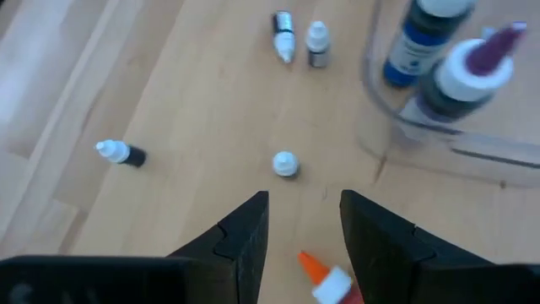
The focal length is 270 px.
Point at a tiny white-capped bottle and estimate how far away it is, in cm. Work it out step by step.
Pixel: (317, 37)
Endpoints: (306, 44), (329, 44)
Size in the image = 329 - 306 = 23 px
Real size ≈ 1.9 cm
Depth = focal length · real size / size in the image = 270 · 1.9 / 23 = 22.3 cm
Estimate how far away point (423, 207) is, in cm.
21.1
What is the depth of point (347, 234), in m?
0.095
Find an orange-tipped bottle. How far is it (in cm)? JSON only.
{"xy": [334, 290], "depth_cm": 18.2}
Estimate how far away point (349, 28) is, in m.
0.255
